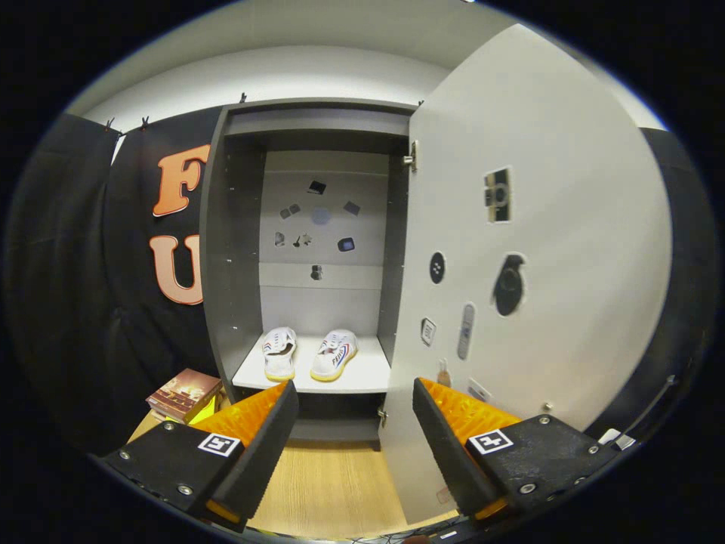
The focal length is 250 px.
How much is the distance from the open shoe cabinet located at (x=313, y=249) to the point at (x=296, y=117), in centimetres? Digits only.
40.1
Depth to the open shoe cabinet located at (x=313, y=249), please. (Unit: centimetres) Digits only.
67.3
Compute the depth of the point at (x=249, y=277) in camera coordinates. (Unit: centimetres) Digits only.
58.8
